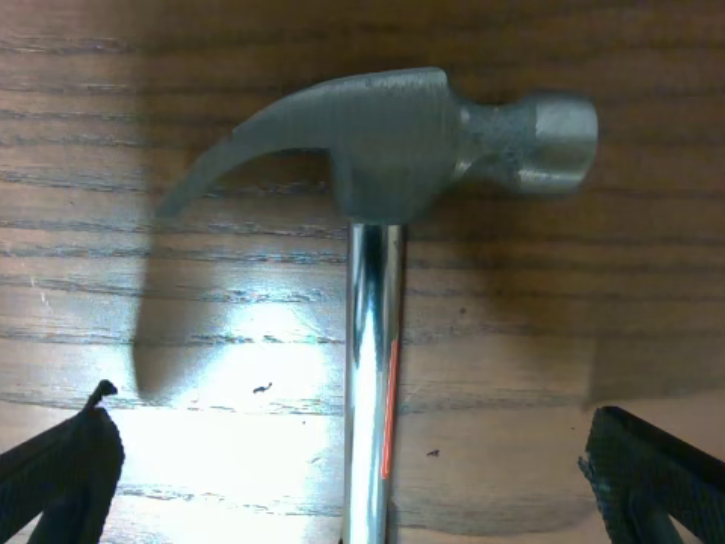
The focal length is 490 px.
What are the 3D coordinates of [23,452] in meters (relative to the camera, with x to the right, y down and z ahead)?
(-0.051, 0.027, 0.072)

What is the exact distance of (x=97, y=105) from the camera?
0.273ft

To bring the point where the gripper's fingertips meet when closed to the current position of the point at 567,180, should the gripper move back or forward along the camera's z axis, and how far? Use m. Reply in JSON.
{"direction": "back", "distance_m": 0.020}

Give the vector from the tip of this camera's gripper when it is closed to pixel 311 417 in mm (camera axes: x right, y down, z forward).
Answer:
(-8, -2, 13)

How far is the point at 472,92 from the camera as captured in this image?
83 millimetres

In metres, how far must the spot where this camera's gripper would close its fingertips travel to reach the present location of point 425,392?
0.021

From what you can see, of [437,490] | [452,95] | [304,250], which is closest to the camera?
[452,95]

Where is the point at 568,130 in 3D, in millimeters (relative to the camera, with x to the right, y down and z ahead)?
(30, -21, 72)

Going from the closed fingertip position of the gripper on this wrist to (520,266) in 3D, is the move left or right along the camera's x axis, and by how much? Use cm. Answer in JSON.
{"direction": "right", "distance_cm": 3.3}

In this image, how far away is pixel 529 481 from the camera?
0.377ft

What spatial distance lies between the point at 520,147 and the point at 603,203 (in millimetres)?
28

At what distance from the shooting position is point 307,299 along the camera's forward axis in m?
0.097

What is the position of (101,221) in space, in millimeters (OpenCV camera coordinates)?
(-49, -10, 91)

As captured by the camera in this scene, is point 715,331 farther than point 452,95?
Yes

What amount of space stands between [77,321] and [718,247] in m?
0.127

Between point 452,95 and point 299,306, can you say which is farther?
point 299,306

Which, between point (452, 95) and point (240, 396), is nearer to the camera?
point (452, 95)

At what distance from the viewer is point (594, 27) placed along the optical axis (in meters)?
0.080

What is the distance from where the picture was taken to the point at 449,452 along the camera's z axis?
0.112m

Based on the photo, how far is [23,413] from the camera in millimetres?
107

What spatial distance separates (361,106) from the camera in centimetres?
7.2

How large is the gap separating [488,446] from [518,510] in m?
0.021

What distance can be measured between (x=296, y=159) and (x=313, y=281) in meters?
0.024

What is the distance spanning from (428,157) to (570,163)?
0.021m

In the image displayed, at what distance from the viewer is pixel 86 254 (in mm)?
93

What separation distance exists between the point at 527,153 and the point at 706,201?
0.043 meters

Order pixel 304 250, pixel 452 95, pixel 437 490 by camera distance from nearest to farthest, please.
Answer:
1. pixel 452 95
2. pixel 304 250
3. pixel 437 490
